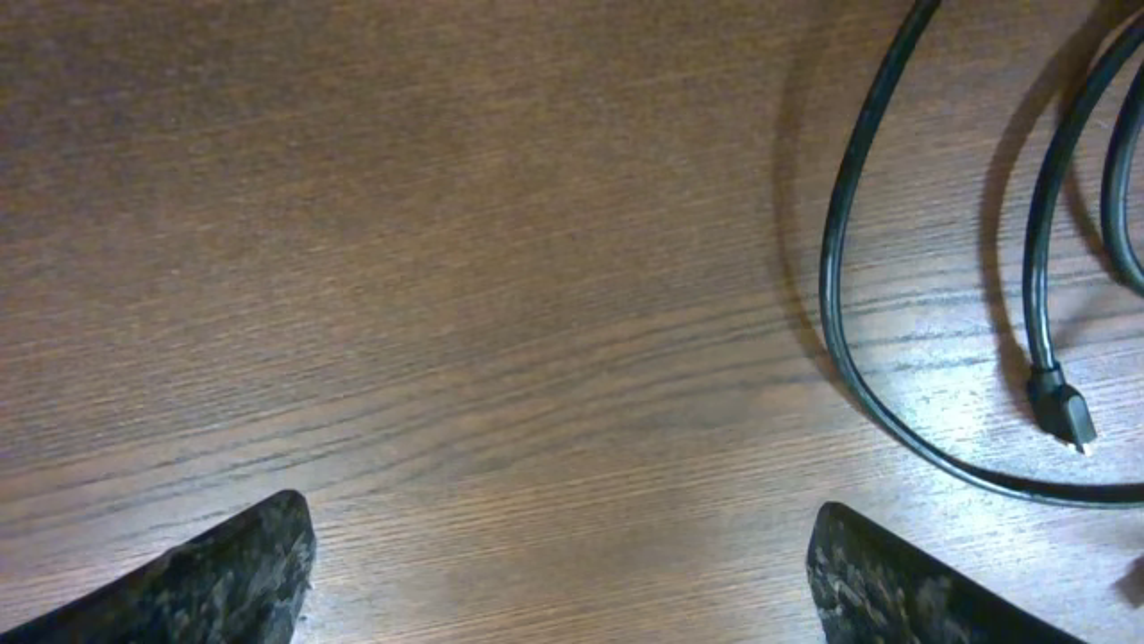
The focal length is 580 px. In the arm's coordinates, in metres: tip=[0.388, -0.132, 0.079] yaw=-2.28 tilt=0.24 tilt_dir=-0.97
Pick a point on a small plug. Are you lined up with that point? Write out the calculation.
Small plug: pixel (1064, 406)
Spot straight below the gripper: (551, 367)
Offset right in the picture: about 0.168 m
Offset up in the picture: about -0.014 m
Picture right, in the arm's axes = (cos(yaw), sin(yaw)) = (cos(-2.28), sin(-2.28)) = (-0.651, -0.759)
Picture up, in the arm's axes = (-sin(yaw), cos(yaw)) = (0.759, -0.651)
Move = offset right * picture right + offset up * picture up = 0.168 * (-0.651, -0.759) + (-0.014) * (0.759, -0.651) = (-0.120, -0.118) m
Goal = tip + move = (0.388, -0.132) + (-0.120, -0.118) = (0.268, -0.250) m
Distance to move = sqrt((-0.120)^2 + (-0.118)^2) = 0.168 m
Lined up (within 0.02 m)? 0.168 >= 0.02, so no
